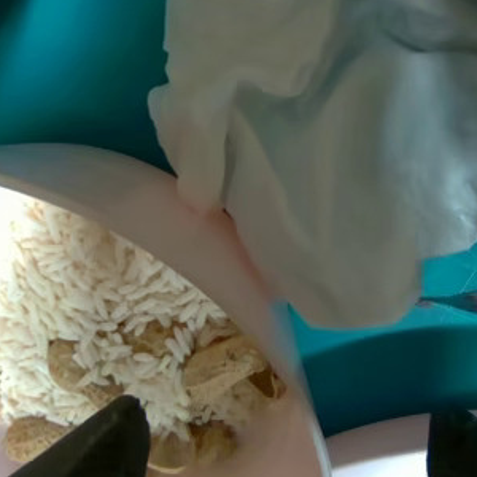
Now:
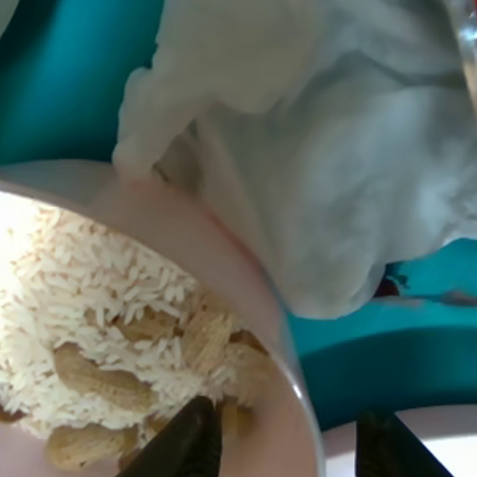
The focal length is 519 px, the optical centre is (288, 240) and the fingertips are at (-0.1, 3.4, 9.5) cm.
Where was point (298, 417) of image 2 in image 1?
[299, 425]
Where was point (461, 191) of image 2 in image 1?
out of view
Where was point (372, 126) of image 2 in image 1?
[393, 106]
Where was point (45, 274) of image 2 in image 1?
[34, 272]
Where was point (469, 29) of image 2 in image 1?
out of view
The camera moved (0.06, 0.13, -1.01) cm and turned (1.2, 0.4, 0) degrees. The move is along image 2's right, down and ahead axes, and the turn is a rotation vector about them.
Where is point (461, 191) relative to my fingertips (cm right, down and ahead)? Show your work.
Same point in image 1: out of view, so can't triangulate
Depth: about 11.1 cm
Right of the camera = (x - centre x) * depth / focal length = (461 - 288) * 11.1 / 519 = 3.7 cm
Down from the camera = (y - centre y) * depth / focal length = (191 - 240) * 11.1 / 519 = -1.0 cm
Offset = (right, down, depth) - fingertips = (3.7, -1.0, 11.1) - (-0.1, 3.4, 9.5) = (3.8, -4.4, 1.6) cm
Between the fingers? no
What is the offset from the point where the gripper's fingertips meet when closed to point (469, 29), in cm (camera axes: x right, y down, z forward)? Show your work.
Same point in image 1: out of view, so can't triangulate
Depth: about 7.9 cm
Right of the camera = (x - centre x) * depth / focal length = (469 - 288) * 7.9 / 519 = 2.8 cm
Down from the camera = (y - centre y) * depth / focal length = (29 - 240) * 7.9 / 519 = -3.2 cm
Offset = (right, down, depth) - fingertips = (2.8, -3.2, 7.9) - (-0.1, 3.4, 9.5) = (2.9, -6.6, -1.6) cm
Between the fingers? no
